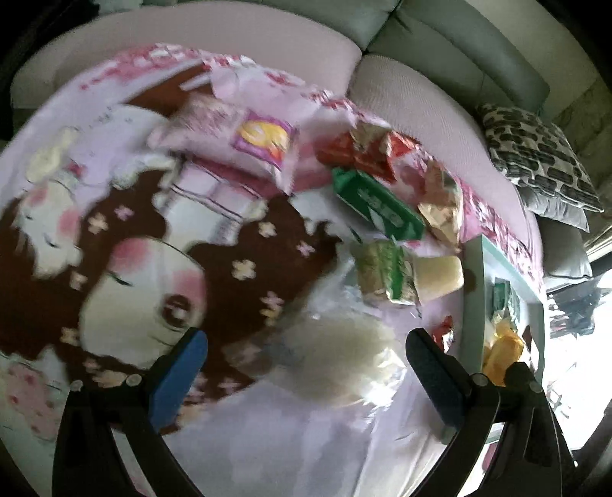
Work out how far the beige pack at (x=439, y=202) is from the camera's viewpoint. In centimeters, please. 19.7cm
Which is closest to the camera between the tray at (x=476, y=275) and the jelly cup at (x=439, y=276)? the jelly cup
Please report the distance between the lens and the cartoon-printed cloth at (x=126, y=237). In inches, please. 4.7in
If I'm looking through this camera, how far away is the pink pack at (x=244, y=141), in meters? 0.136m
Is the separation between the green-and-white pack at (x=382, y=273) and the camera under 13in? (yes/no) yes
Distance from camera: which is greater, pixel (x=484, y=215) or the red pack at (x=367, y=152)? pixel (x=484, y=215)
